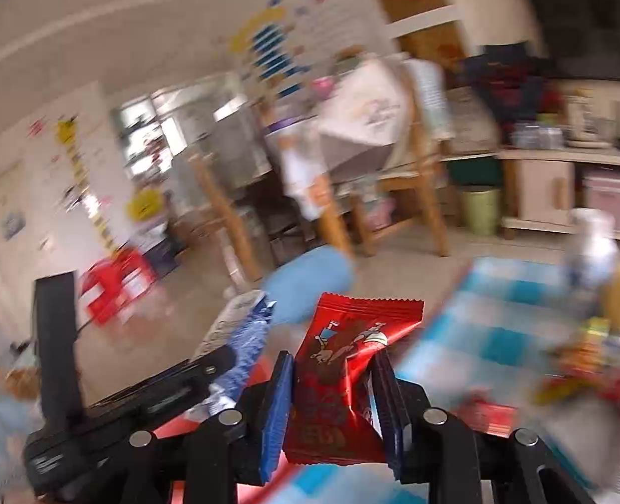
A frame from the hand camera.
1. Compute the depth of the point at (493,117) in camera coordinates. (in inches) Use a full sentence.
In this image, the depth of the point at (493,117) is roughly 45.8 in.
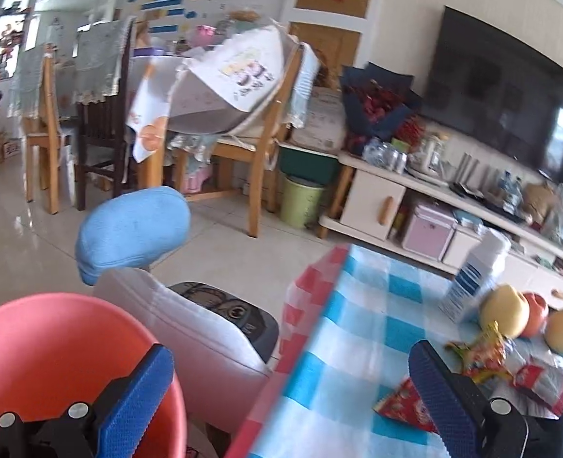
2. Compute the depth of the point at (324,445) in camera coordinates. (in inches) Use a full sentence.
In this image, the depth of the point at (324,445) is roughly 7.0 in.
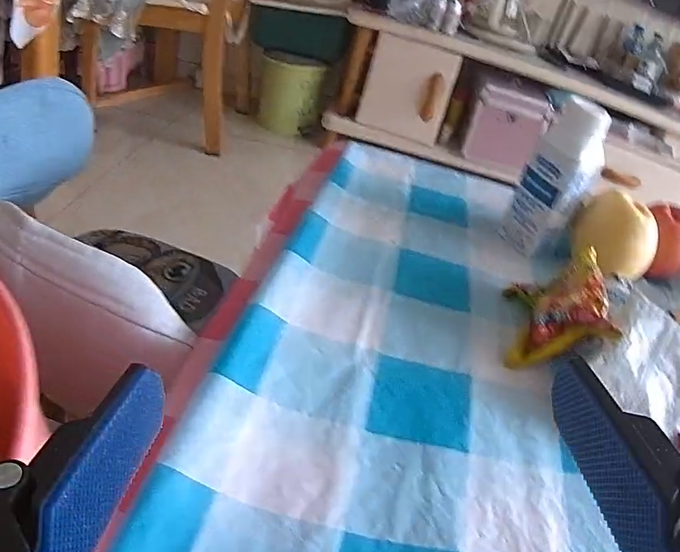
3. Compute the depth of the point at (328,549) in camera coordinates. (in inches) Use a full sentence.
In this image, the depth of the point at (328,549) is roughly 7.5 in.
